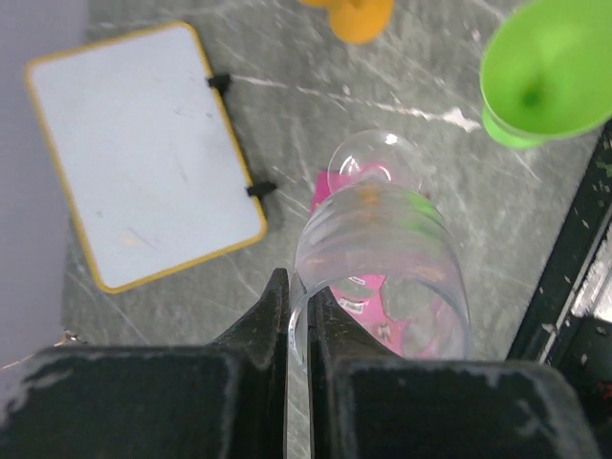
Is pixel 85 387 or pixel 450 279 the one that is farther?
pixel 450 279

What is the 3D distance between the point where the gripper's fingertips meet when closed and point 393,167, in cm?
30.7

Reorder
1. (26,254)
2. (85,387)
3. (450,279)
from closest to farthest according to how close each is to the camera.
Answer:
1. (85,387)
2. (450,279)
3. (26,254)

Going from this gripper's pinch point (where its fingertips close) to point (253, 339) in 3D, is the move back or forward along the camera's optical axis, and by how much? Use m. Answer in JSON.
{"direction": "back", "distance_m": 0.069}

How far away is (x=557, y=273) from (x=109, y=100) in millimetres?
543

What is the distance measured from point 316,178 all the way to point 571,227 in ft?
0.901

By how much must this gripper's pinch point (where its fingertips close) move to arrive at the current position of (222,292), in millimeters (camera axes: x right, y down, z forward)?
(-121, 68, 394)

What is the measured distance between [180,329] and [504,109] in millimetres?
524

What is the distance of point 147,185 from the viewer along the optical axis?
1.487 ft

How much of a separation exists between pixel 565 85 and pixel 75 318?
793 millimetres

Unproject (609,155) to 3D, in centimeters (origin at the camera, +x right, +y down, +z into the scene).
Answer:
(28.4, -7.1, 34.5)

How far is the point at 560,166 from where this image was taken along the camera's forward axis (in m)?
0.361

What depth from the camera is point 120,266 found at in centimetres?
44.1

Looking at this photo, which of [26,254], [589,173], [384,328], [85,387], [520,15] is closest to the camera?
[85,387]

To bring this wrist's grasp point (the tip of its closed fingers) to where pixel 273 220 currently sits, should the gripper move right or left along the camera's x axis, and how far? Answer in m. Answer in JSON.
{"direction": "left", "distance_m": 0.042}

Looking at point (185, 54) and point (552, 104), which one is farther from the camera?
point (185, 54)

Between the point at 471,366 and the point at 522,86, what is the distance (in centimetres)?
34.1

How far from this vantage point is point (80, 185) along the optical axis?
17.43 inches

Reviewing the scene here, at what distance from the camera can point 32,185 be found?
58.8cm

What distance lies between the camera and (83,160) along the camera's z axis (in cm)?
44.6

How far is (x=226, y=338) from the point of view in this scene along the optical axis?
0.083 meters

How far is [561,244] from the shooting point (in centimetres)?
37.1

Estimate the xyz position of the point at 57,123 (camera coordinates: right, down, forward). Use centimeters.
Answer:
(-29.7, -13.0, 44.5)

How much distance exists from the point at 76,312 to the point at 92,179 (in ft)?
1.174

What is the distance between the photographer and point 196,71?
0.473 metres

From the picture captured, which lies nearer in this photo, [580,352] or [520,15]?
[520,15]

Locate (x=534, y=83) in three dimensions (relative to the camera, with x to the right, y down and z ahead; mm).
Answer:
(186, -121, 301)
